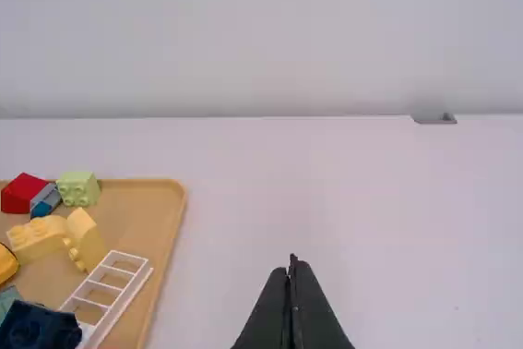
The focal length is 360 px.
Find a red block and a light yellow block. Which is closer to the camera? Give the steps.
Red block: pixel (24, 186), depth ≈ 37.2 cm
Light yellow block: pixel (83, 241), depth ≈ 29.5 cm
Compare the depths: 29.5 < 37.2
Closer to the camera: light yellow block
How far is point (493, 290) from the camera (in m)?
0.306
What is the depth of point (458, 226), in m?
0.368
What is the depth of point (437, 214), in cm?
38.3
